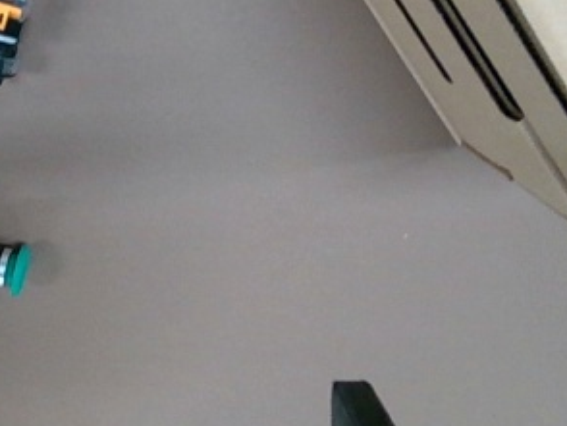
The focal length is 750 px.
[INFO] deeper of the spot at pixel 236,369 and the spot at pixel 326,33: the spot at pixel 236,369
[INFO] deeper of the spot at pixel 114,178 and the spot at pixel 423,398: the spot at pixel 423,398
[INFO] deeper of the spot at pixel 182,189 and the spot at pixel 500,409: the spot at pixel 500,409
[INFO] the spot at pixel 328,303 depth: 0.615 m
